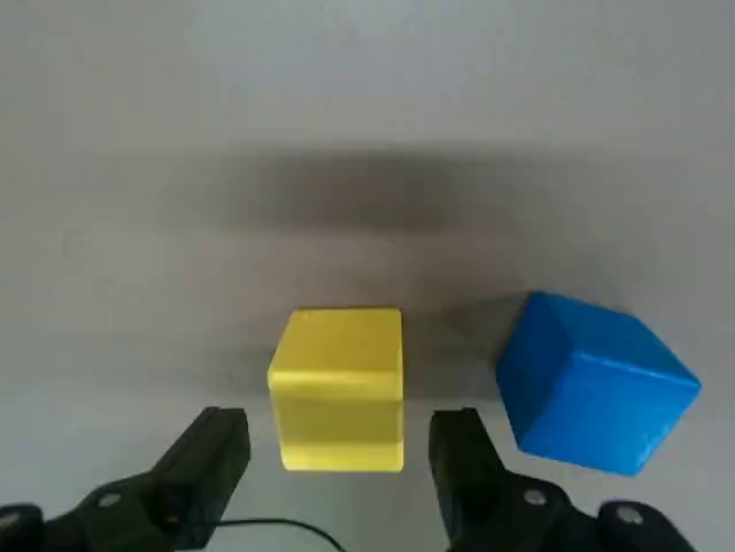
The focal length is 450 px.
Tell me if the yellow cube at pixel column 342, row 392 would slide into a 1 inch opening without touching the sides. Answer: nope
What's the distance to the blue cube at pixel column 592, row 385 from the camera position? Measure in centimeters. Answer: 15.3
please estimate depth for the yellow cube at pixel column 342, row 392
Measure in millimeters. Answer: 156
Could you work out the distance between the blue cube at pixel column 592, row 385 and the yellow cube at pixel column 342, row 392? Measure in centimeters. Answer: 8.6
